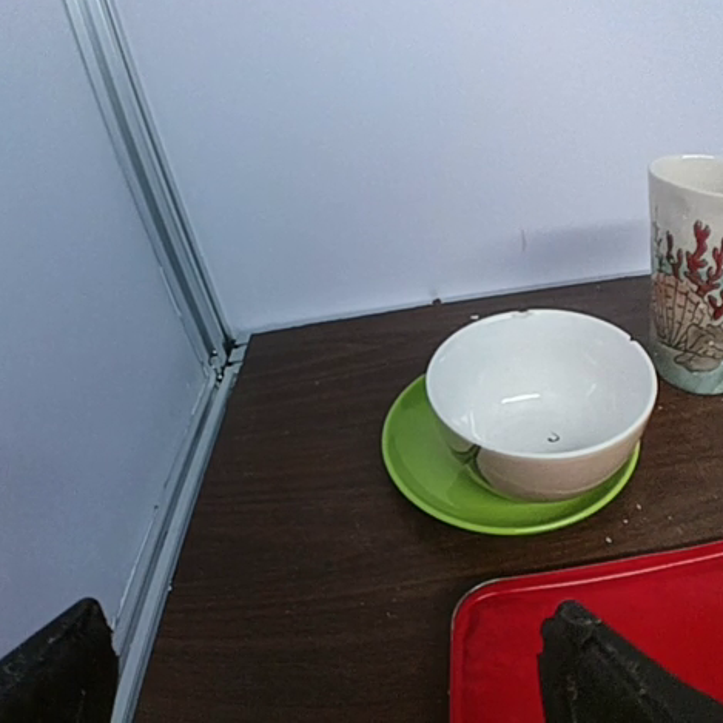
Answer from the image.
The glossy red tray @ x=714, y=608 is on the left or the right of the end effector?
right
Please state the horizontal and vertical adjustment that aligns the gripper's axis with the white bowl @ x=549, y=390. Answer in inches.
5.2 to the right, 1.7 down
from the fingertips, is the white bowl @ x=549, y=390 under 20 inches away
Yes
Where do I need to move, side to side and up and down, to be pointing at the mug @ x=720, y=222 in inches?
8.2 to the right, 2.7 up
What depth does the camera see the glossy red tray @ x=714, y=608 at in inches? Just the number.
6.8
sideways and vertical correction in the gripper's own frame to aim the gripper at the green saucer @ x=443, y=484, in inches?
2.5 to the right, 3.3 down
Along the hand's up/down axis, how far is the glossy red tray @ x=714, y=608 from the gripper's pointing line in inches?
3.3 down
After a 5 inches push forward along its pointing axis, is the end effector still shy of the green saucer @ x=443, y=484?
Yes
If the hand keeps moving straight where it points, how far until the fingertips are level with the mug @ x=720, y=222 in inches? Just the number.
6.4
